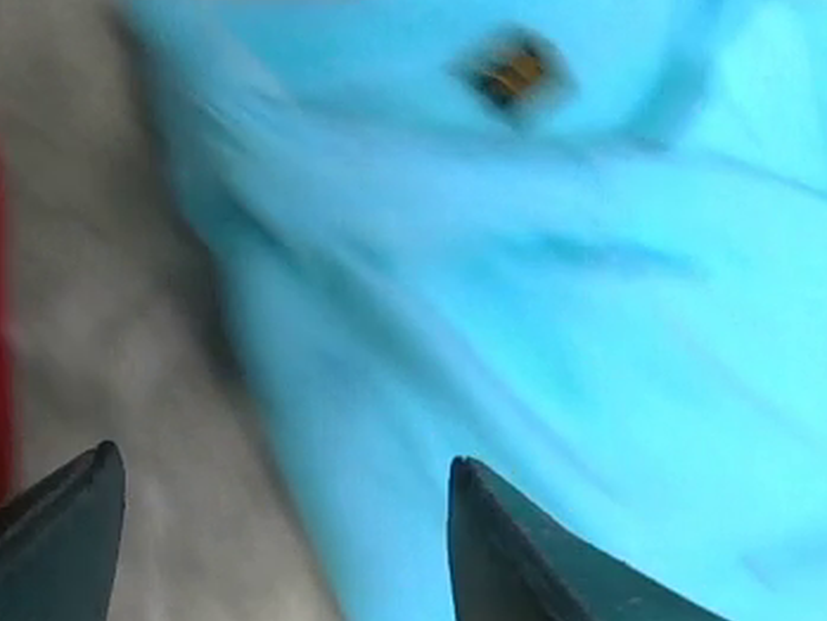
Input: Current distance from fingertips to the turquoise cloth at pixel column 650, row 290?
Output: 0.131 metres
